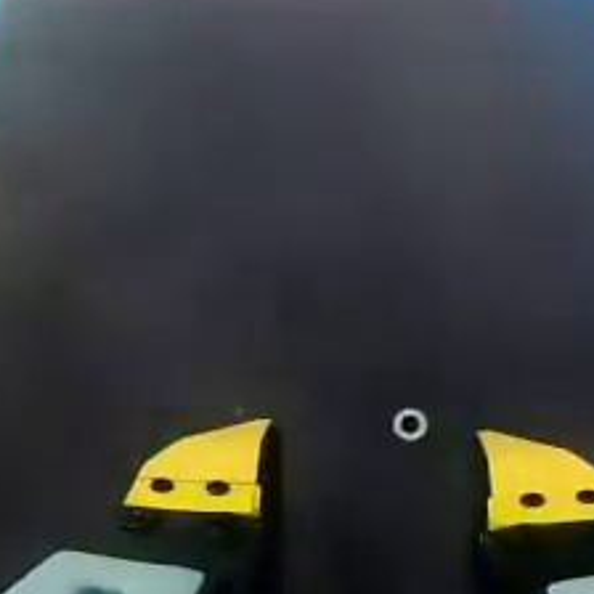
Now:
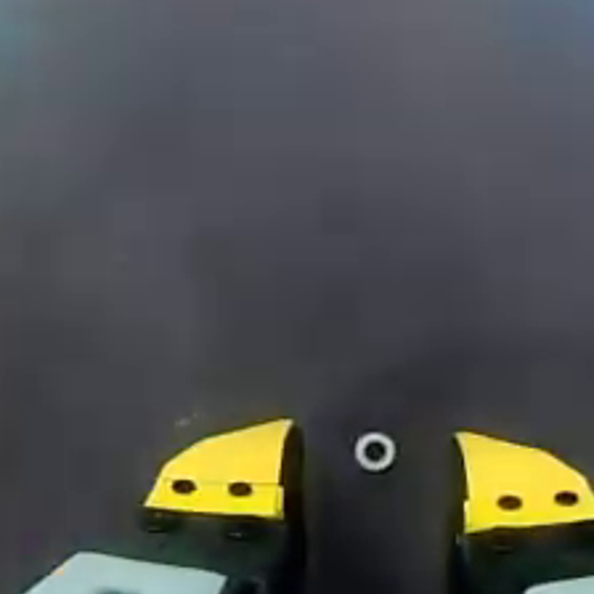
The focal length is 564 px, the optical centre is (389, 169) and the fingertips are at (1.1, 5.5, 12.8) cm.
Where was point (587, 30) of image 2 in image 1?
[570, 69]
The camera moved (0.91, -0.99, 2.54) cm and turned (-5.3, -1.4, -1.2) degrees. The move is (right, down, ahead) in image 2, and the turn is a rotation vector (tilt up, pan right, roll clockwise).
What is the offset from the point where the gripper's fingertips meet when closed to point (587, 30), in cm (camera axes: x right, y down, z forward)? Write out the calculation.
Same point in image 1: (570, 69)
Lens distortion: too large to triangulate
Estimated depth ≈ 21.1 cm
Right of the camera ≈ 7.9 cm
Down from the camera ≈ -5.6 cm
Offset = (right, down, depth) − fingertips = (7.9, -5.6, 21.1) − (1.1, 5.5, 12.8) = (6.8, -11.1, 8.3) cm
Between the fingers? no
